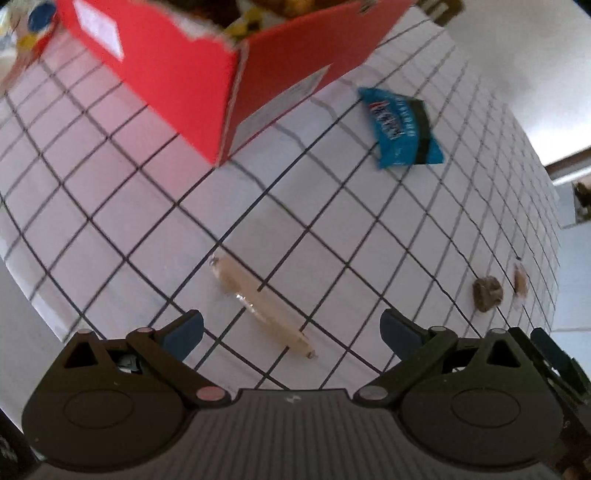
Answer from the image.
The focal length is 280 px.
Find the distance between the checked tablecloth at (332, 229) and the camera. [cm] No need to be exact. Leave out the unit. 19
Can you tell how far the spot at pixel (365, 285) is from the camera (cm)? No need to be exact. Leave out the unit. 19
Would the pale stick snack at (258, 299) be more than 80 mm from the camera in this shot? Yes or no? Yes.
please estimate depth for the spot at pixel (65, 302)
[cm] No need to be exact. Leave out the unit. 13
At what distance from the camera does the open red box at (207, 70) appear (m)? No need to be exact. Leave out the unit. 0.09
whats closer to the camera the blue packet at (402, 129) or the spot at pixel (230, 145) spot at pixel (230, 145)
